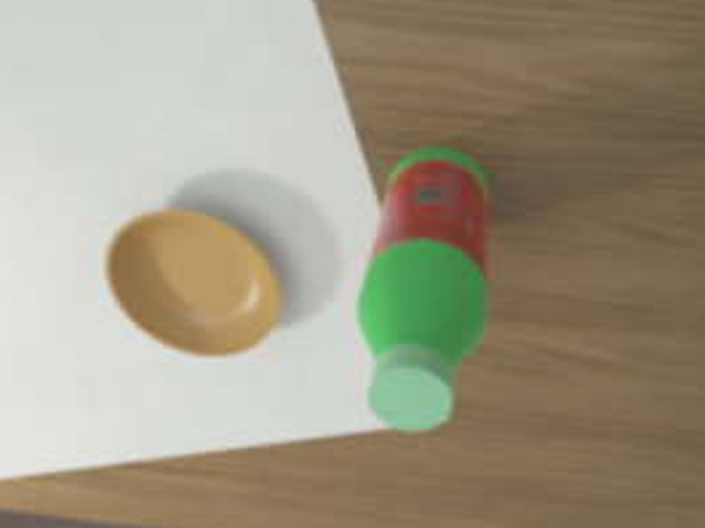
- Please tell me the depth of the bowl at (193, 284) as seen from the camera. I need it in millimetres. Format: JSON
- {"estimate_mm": 427}
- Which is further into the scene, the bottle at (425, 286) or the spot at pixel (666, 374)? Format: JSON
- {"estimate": "spot at pixel (666, 374)"}
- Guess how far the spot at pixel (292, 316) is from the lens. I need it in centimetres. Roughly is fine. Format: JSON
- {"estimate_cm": 43}
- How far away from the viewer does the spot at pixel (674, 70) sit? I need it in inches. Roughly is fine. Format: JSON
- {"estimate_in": 13}
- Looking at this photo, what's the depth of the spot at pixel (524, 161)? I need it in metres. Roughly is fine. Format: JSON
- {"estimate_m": 0.35}
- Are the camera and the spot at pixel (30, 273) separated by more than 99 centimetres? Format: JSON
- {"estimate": false}
